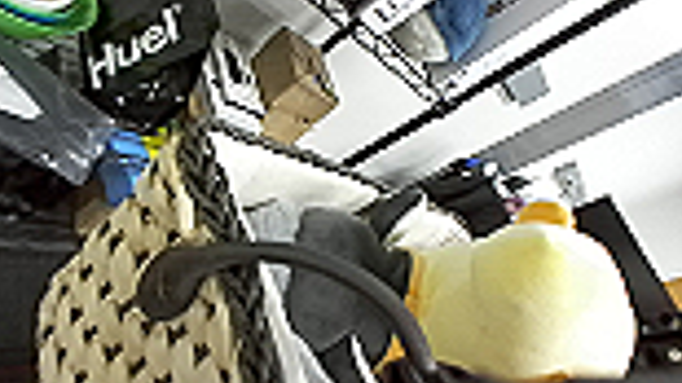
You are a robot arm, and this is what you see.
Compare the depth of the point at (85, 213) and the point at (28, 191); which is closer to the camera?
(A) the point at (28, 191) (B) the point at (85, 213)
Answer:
A
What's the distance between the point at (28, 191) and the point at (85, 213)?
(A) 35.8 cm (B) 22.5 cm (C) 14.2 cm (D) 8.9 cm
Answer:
C
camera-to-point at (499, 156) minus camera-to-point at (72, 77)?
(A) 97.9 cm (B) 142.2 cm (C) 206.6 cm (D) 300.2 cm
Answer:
B
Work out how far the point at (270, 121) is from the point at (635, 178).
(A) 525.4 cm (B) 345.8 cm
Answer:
B
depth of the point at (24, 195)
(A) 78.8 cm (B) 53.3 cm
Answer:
A
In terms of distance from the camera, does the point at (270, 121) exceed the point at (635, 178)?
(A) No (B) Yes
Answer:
A
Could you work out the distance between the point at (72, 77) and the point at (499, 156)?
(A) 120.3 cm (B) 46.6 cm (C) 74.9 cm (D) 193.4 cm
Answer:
D
